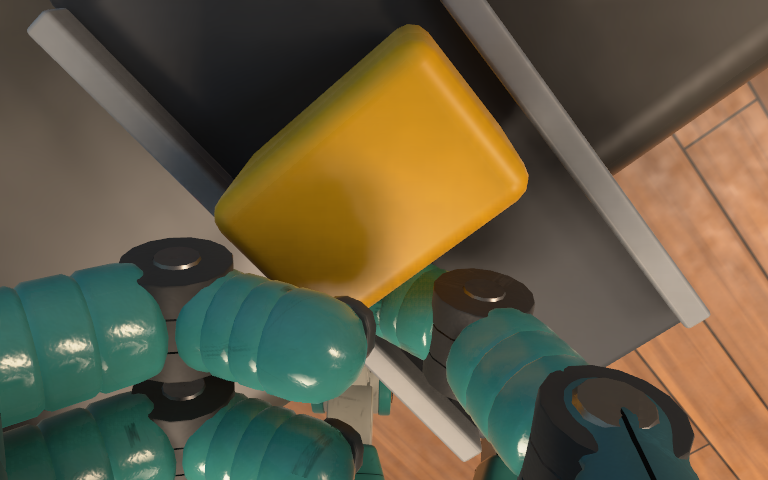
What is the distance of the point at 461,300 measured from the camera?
0.11 metres

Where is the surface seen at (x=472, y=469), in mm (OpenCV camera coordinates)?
(201, 521, 1386)

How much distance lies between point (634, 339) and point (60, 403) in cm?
11.8

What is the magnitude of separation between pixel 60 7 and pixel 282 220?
0.06 metres

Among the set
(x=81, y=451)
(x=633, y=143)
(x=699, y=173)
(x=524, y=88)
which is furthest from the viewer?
(x=699, y=173)

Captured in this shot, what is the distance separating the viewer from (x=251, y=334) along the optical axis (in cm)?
8.0

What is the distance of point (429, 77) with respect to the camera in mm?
85

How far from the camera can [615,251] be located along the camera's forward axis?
132mm

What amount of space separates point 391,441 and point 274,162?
134.6 cm

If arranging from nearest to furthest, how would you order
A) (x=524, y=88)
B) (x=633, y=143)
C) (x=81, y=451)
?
(x=81, y=451)
(x=524, y=88)
(x=633, y=143)

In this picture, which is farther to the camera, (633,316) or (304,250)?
(633,316)

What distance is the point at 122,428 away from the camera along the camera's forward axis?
0.09 meters

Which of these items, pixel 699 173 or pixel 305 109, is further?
pixel 699 173

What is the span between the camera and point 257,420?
93 mm

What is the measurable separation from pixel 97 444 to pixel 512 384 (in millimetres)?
60

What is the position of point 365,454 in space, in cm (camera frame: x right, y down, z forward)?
(-2.1, 23.8, 67.8)

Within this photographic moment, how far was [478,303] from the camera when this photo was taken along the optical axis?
10.6 cm

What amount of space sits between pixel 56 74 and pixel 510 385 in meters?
0.11

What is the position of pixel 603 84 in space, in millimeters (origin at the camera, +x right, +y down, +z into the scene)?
(47, -33, 130)

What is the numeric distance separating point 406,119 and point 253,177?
0.03 m

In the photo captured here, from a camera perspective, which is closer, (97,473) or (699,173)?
(97,473)

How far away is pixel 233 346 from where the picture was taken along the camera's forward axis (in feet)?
0.27

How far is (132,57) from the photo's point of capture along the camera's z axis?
0.12 meters
